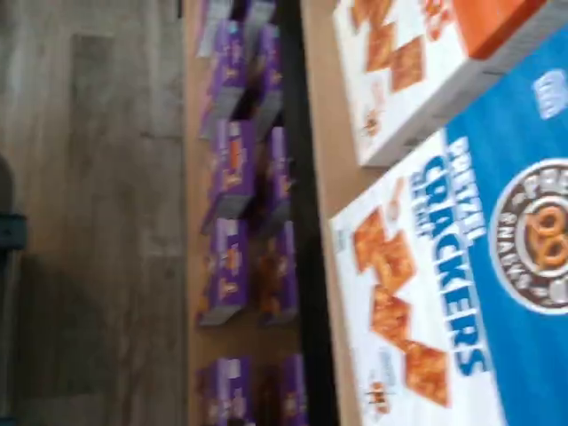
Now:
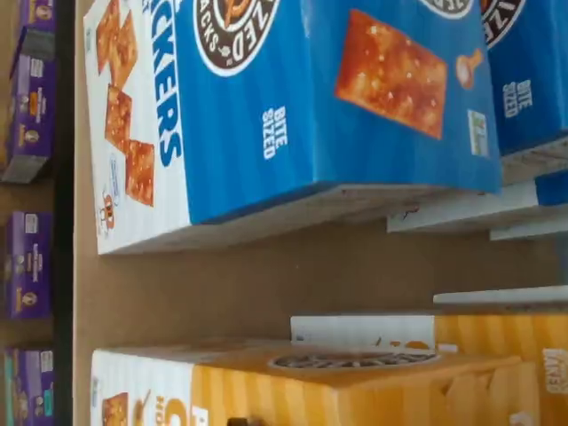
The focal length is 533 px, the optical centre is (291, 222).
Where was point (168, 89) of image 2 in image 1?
[463, 308]
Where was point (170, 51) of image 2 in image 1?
[463, 278]
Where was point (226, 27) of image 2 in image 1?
[539, 272]
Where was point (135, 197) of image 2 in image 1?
[421, 393]
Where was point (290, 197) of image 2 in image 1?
out of view
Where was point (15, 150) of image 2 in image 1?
[217, 302]
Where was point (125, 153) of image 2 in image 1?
[403, 349]
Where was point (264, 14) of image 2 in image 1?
out of view
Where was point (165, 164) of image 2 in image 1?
[465, 374]
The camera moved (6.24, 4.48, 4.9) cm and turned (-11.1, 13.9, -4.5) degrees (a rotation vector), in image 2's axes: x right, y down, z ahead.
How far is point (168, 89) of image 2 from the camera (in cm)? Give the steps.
Same point in image 1: (463, 308)
Lens distortion: small
Corrected for the turn = (463, 308) rotated by (11.1, -13.9, 4.5) degrees = (324, 210)
Disparity in x = 324 - 168 = 156 px
Pixels from centre = 324 - 291 = 33 px
Depth = (focal length × move right - pixels from centre × move ahead) / disparity = (533 × 6.24 - 33 × 4.9) / 156 = (3325.92 - 161.7) / 156 = 3164.22 / 156 = 20.3 cm
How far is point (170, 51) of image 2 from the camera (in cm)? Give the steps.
Same point in image 1: (463, 278)
Lens distortion: small
Corrected for the turn = (463, 278) rotated by (11.1, -13.9, 4.5) degrees = (327, 182)
Disparity in x = 327 - 170 = 157 px
Pixels from centre = 327 - 291 = 36 px
Depth = (focal length × move right - pixels from centre × move ahead) / disparity = (533 × 6.24 - 36 × 4.9) / 157 = (3325.92 - 176.4) / 157 = 3149.52 / 157 = 20.1 cm
